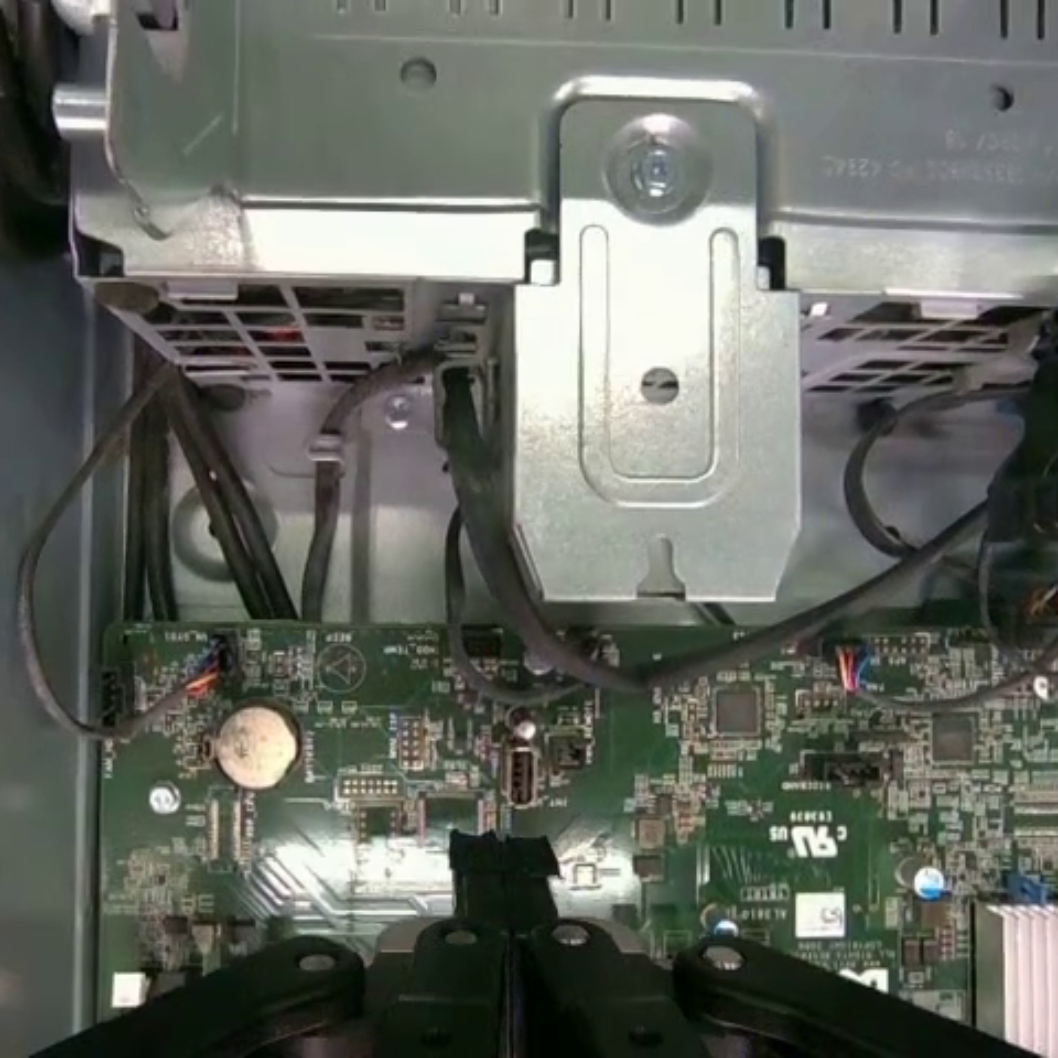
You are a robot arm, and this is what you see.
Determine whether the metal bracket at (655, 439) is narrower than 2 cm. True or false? False
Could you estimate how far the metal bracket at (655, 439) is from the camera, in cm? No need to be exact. 14 cm from the camera.
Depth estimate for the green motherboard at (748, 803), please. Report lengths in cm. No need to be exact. It's roughly 23 cm from the lens.
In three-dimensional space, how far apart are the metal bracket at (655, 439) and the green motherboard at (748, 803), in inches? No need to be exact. Roughly 5 in in a straight line.
